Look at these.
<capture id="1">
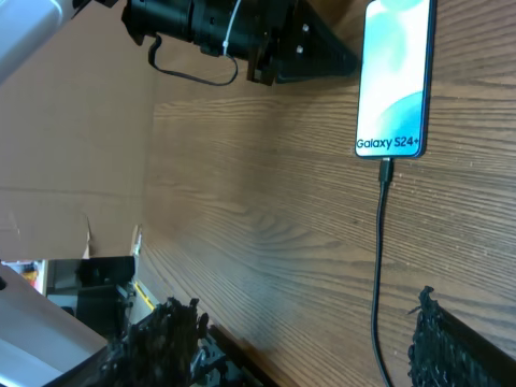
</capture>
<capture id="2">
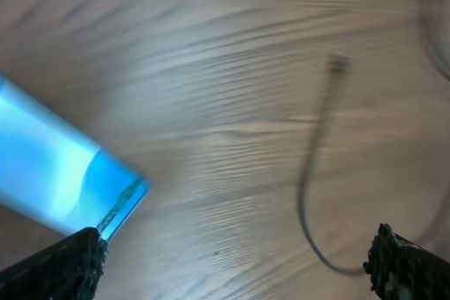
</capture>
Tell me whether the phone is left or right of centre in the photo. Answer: left
